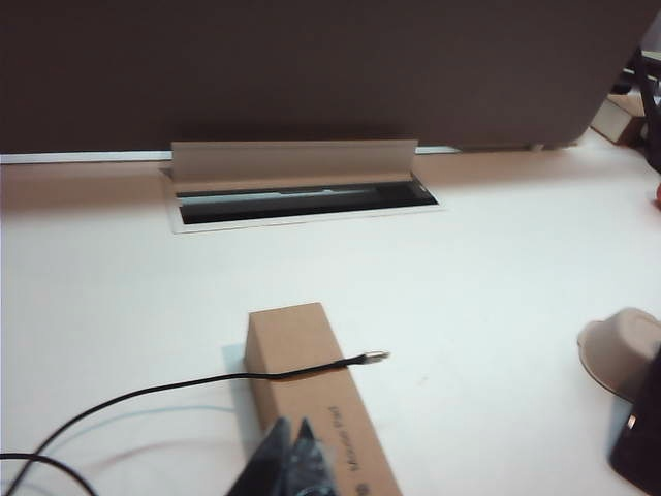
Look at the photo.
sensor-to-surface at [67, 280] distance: 468 mm
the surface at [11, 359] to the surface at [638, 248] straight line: 829 mm
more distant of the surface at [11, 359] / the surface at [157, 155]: The surface at [157, 155]
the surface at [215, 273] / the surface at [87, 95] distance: 259 mm
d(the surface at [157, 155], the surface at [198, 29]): 195 mm
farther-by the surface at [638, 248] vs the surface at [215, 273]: 225 mm
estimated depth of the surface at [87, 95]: 547 mm
